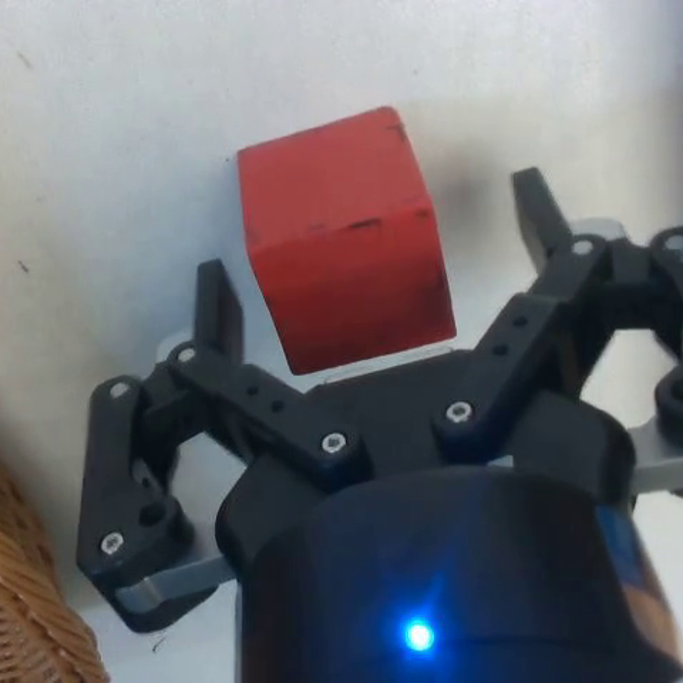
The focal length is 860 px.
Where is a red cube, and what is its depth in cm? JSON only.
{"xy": [340, 221], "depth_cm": 21.6}
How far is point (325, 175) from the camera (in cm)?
23.1
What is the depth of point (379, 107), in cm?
24.8
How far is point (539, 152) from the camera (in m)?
0.262
